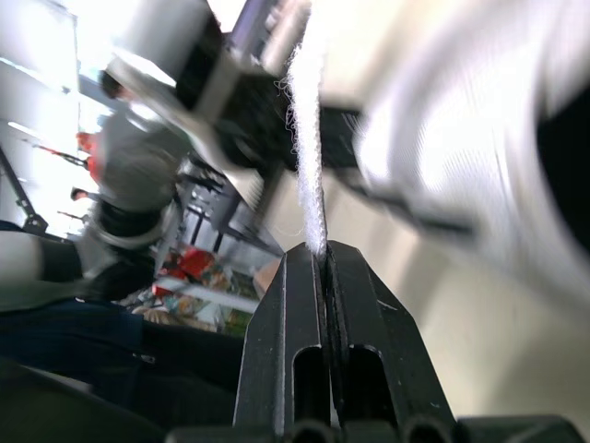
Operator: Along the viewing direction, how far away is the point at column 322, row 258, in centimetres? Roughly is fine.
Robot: 8 centimetres, roughly.
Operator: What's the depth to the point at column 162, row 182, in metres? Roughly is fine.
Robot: Maybe 0.28 metres.
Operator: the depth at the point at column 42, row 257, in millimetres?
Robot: About 306 millimetres from the camera.
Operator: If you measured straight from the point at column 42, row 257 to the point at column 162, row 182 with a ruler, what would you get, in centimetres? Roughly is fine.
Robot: Roughly 13 centimetres in a straight line.
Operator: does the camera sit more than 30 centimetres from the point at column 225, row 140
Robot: no
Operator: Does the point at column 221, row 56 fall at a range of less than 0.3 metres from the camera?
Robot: yes
